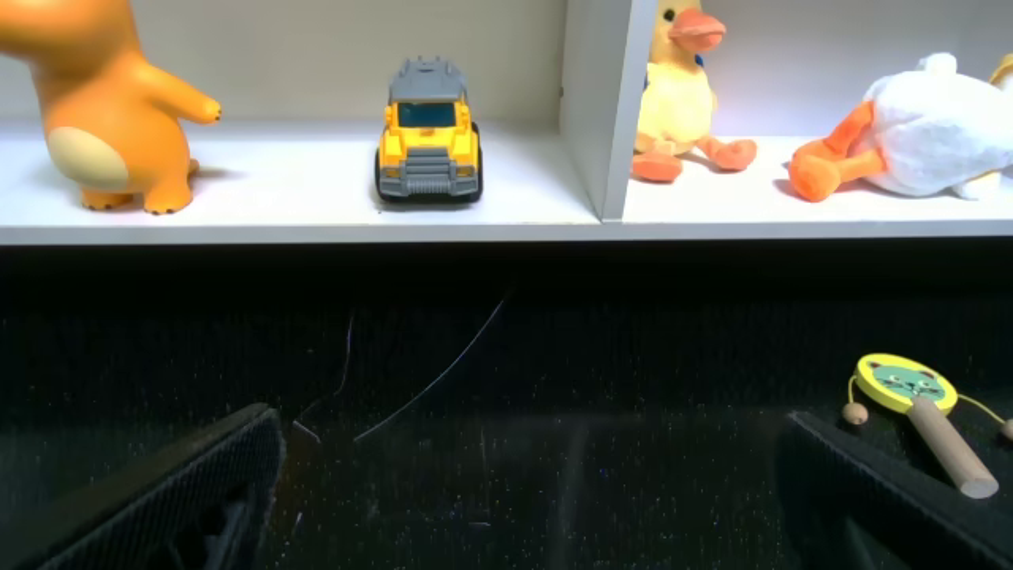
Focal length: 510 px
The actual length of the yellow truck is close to 8.3cm.
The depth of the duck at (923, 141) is 30.0cm.
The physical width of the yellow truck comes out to 5.2cm.
